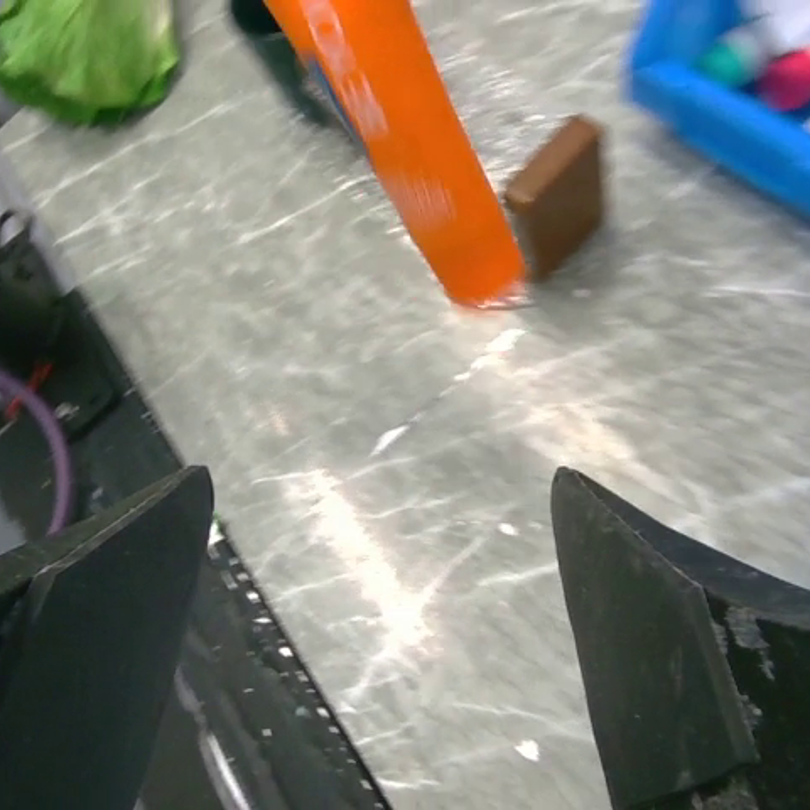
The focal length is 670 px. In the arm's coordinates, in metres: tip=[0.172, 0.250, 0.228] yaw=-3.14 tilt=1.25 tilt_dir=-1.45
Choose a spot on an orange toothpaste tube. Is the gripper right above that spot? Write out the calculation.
Orange toothpaste tube: at (361, 49)
Spot straight below the gripper: (534, 578)
Error right in the picture ≈ 0.001 m
Error up in the picture ≈ 0.109 m
Picture right, in the arm's axes = (cos(yaw), sin(yaw)) = (cos(-3.14), sin(-3.14)) = (-1.000, -0.002)
Picture up, in the arm's axes = (-sin(yaw), cos(yaw)) = (0.002, -1.000)
Move = error right × picture right + error up × picture up = 0.001 × (-1.000, -0.002) + 0.109 × (0.002, -1.000) = (-0.001, -0.109) m
New position = tip + move = (0.172, 0.250) + (-0.001, -0.109) = (0.171, 0.141) m
Distance to move = √((-0.001)² + (-0.109)²) = 0.109 m
Lined up (within 0.02 m)? 0.109 ≥ 0.02, so no
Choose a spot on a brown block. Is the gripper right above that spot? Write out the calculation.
Brown block: at (552, 198)
Spot straight below the gripper: (534, 578)
Error right in the picture ≈ 0.032 m
Error up in the picture ≈ 0.177 m
Picture right, in the arm's axes = (cos(yaw), sin(yaw)) = (cos(-3.14), sin(-3.14)) = (-1.000, -0.002)
Picture up, in the arm's axes = (-sin(yaw), cos(yaw)) = (0.002, -1.000)
Move = error right × picture right + error up × picture up = 0.032 × (-1.000, -0.002) + 0.177 × (0.002, -1.000) = (-0.032, -0.177) m
New position = tip + move = (0.172, 0.250) + (-0.032, -0.177) = (0.140, 0.073) m
Distance to move = √((-0.032)² + (-0.177)²) = 0.180 m
Lined up (within 0.02 m)? 0.180 ≥ 0.02, so no
